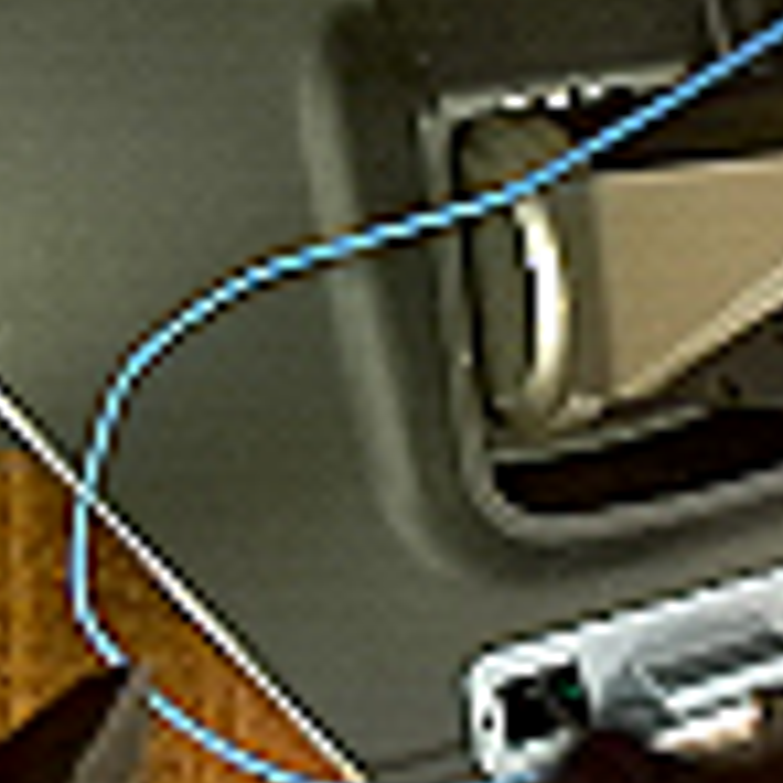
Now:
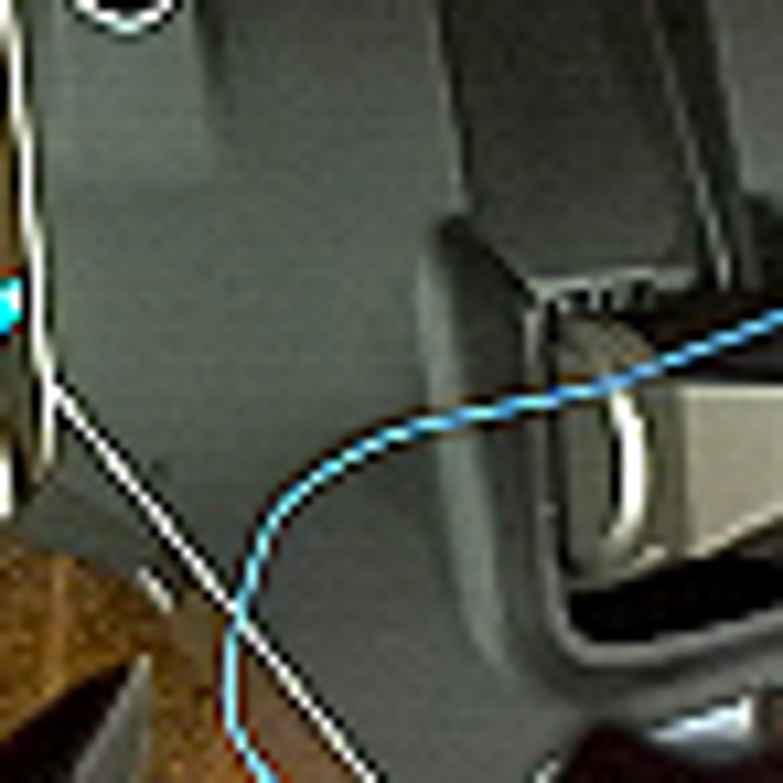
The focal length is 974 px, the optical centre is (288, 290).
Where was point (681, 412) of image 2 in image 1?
[594, 214]
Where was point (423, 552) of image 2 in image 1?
[315, 415]
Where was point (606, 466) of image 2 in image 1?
[520, 293]
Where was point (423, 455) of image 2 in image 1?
[308, 295]
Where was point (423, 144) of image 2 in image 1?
out of view
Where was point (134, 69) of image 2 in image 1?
out of view
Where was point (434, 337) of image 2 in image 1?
[324, 156]
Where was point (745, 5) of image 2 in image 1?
out of view
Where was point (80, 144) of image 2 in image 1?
out of view
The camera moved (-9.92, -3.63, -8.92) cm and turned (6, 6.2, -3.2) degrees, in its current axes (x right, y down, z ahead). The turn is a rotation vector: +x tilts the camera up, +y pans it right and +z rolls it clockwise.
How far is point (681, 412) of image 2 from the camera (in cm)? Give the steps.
Same point in image 1: (594, 214)
Lens distortion: small
With the camera's turn undone = (594, 214) rotated by (-6, -6.2, 3.2) degrees = (482, 331)
Parallax in x = 482 - 681 = -199 px
Pixels from centre = 482 - 288 = 194 px
Depth = (focal length * move right - pixels from centre * move ahead) / parallax = (974 * (-9.92) - 194 * (-8.92)) / (-199) = (-9662.08 - (-1730.48)) / (-199) = -7931.6 / (-199) = 39.9 cm
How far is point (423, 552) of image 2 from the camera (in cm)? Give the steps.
Same point in image 1: (315, 415)
Lens distortion: small
With the camera's turn undone = (315, 415) rotated by (-6, -6.2, 3.2) degrees = (199, 519)
Parallax in x = 199 - 423 = -224 px
Pixels from centre = 199 - 288 = -89 px
Depth = (focal length * move right - pixels from centre * move ahead) / parallax = (974 * (-9.92) - (-89) * (-8.92)) / (-224) = (-9662.08 - 793.88) / (-224) = -10455.96 / (-224) = 46.7 cm
